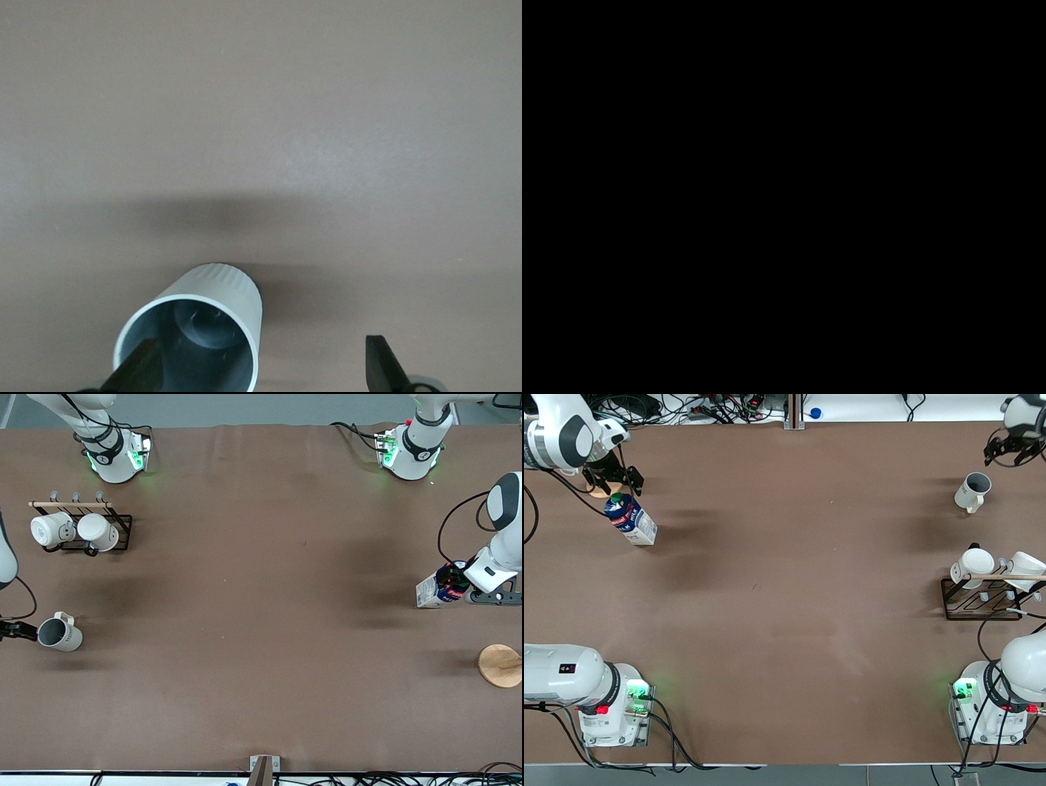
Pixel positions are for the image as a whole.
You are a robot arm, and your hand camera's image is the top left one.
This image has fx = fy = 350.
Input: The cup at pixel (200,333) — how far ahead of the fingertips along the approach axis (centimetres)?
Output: 10.5
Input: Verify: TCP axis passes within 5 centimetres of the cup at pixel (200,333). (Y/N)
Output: N
